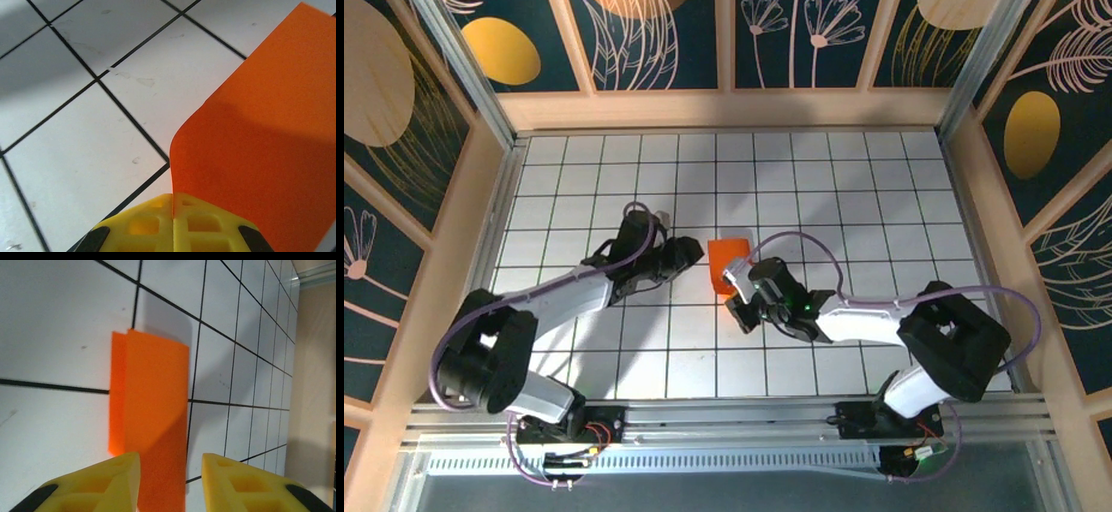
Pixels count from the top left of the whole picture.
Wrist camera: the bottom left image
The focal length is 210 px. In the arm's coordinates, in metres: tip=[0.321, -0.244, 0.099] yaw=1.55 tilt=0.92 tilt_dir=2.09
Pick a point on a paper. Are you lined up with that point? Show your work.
Paper: pixel (152, 401)
Spot straight below the gripper: (78, 429)
Offset right in the picture ~ 0.067 m
Offset up in the picture ~ 0.016 m
Picture right, in the arm's axes = (cos(yaw), sin(yaw)) = (cos(1.55), sin(1.55)) = (0.021, 1.000)
Picture up, in the arm's axes = (-sin(yaw), cos(yaw)) = (-1.000, 0.021)
Move = offset right * picture right + offset up * picture up = 0.067 * (0.021, 1.000) + 0.016 * (-1.000, 0.021) = (-0.015, 0.067) m
Target = tip + move = (0.321, -0.244) + (-0.015, 0.067) = (0.306, -0.177) m
Length of the move = sqrt((-0.015)**2 + 0.067**2) = 0.069 m
Lined up (within 0.02 m)? 0.069 >= 0.02, so no
